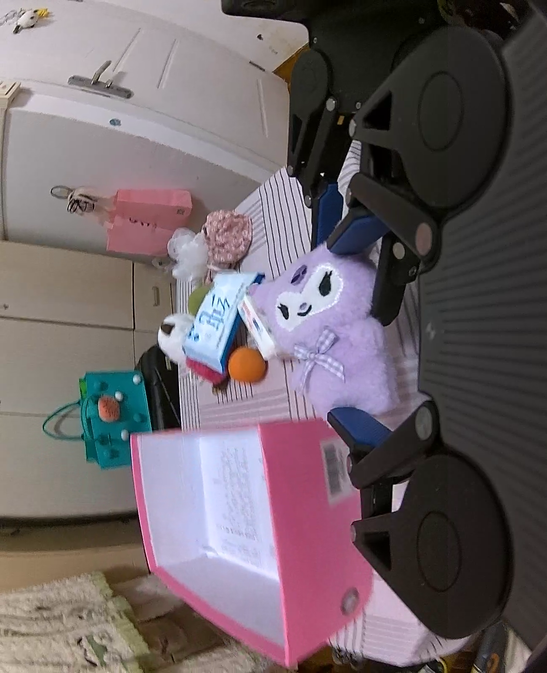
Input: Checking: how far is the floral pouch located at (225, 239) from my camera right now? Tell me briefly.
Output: About 402 mm.
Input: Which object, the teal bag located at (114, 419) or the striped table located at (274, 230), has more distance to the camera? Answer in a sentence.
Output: The teal bag is farther.
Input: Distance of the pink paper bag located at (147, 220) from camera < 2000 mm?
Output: yes
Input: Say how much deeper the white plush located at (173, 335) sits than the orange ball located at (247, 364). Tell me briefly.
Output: Roughly 78 mm.
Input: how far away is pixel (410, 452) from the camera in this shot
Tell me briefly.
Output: Roughly 64 mm.
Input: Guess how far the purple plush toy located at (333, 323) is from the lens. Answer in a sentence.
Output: It's roughly 152 mm from the lens.
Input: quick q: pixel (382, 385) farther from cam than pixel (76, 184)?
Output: no
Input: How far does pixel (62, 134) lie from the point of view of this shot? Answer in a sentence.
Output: It's roughly 636 mm from the lens.
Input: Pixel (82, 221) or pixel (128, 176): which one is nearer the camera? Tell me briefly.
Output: Looks like pixel (128, 176).
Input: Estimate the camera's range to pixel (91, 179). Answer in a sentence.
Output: Its depth is about 847 mm.
